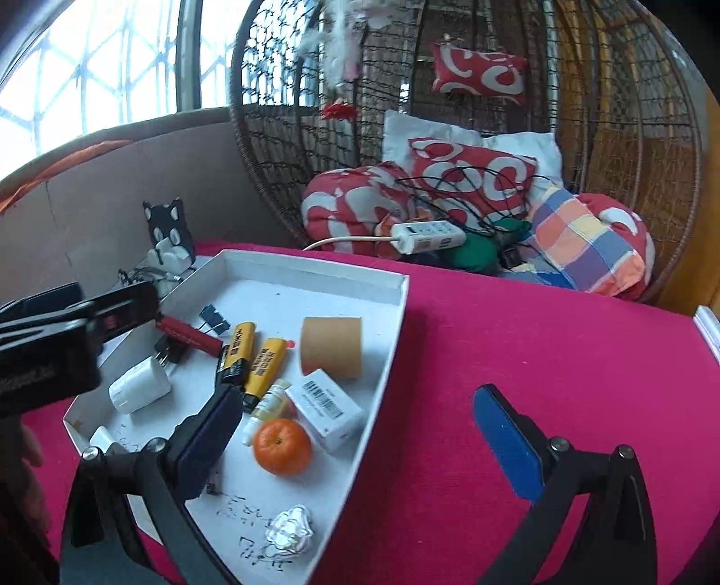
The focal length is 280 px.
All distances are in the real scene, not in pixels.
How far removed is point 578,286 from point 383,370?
37.6 centimetres

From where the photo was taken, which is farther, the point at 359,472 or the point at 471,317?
the point at 471,317

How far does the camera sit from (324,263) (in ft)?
1.038

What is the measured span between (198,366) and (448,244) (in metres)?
0.397

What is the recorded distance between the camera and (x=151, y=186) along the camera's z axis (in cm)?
38.4

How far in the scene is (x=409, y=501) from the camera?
0.492ft

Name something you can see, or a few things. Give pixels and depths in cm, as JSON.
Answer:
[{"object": "wicker chair", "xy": [450, 90], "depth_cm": 65.1}]

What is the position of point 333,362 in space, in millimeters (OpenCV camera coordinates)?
(-18, 45, 207)

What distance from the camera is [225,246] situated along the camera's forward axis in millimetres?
440

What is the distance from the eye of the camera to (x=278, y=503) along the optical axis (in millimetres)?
146

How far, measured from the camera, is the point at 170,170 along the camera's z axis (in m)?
0.416

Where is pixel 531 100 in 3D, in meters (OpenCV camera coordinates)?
(0.564, -0.660, 0.582)

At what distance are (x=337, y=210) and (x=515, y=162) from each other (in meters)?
0.579

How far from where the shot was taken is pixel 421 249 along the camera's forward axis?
41.1 centimetres

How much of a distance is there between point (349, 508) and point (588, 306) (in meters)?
0.393

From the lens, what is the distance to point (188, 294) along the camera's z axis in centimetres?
29.5

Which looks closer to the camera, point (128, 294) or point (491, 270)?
point (128, 294)
